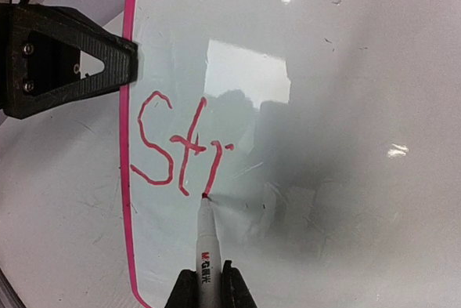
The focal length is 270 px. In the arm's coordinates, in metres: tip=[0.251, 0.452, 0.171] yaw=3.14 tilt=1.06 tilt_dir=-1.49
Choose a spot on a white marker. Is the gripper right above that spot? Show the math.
White marker: pixel (207, 254)
Where the gripper would land: (236, 293)
Error right in the image ≈ -0.002 m
Error up in the image ≈ 0.008 m
Image right, in the arm's axes = (cos(yaw), sin(yaw)) = (cos(3.14), sin(3.14)) = (-1.000, 0.002)
Image up, in the arm's axes = (-sin(yaw), cos(yaw)) = (-0.002, -1.000)
Move = error right × image right + error up × image up = -0.002 × (-1.000, 0.002) + 0.008 × (-0.002, -1.000) = (0.002, -0.008) m
Goal = tip + move = (0.251, 0.452) + (0.002, -0.008) = (0.253, 0.444) m
Distance to move = √(0.002² + (-0.008)²) = 0.008 m
Lined up (within 0.02 m)? 0.008 < 0.02, so yes
